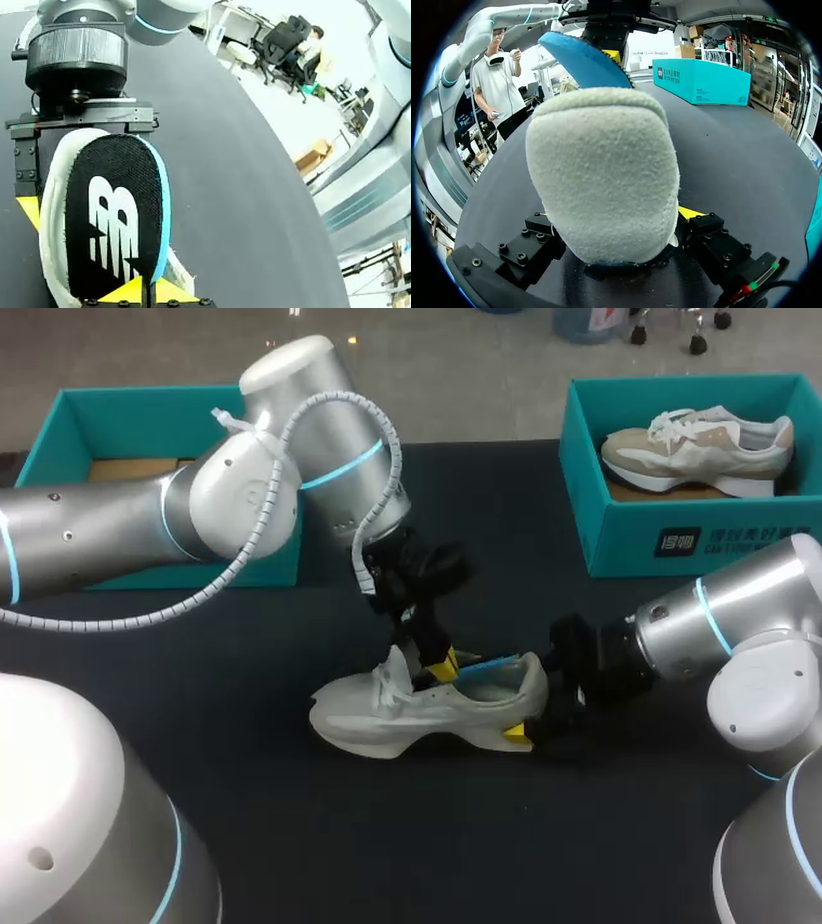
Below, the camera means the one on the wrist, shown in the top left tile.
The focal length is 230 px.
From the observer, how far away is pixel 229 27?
3264mm

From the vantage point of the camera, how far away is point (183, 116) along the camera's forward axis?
0.381 meters

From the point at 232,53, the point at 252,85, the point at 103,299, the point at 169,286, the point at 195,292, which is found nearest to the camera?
the point at 103,299

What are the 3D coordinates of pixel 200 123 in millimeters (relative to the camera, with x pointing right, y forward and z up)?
(-7, 390, 52)

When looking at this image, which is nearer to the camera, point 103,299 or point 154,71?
point 103,299

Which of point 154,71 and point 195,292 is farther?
point 154,71

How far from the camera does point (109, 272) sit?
0.330 ft

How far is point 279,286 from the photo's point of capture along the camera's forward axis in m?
0.266

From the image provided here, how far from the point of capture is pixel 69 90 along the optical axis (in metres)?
0.124

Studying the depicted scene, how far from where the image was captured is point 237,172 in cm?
35.8

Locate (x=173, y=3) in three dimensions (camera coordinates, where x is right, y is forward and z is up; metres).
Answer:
(-0.025, 0.232, 0.183)

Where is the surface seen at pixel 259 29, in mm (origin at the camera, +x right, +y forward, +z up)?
(918, 3099, 1908)

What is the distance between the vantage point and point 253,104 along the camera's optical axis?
0.553 metres

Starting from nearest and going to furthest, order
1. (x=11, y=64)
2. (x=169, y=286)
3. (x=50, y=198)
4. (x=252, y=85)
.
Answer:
(x=169, y=286)
(x=50, y=198)
(x=11, y=64)
(x=252, y=85)

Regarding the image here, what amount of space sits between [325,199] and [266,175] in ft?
1.468

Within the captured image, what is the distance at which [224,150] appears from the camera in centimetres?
37.5

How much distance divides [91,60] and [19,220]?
0.173m

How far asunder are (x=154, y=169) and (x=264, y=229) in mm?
255

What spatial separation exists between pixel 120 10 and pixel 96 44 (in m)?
0.093

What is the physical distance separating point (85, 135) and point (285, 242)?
31.5 centimetres

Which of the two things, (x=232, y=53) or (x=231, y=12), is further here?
(x=231, y=12)

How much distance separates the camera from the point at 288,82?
3.763 meters

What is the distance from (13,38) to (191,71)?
0.427 m
